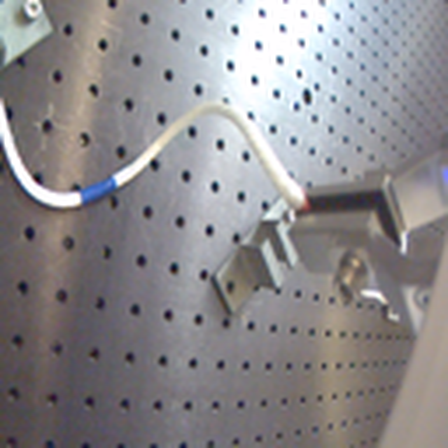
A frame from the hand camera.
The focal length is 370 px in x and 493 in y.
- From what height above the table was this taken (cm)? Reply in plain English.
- The lens's height over the table is 23.1 cm.
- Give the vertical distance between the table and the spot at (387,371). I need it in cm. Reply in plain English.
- The spot at (387,371) is 0.0 cm above the table.
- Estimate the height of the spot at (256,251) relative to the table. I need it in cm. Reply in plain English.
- Relative to the table, the height of the spot at (256,251) is 2.2 cm.
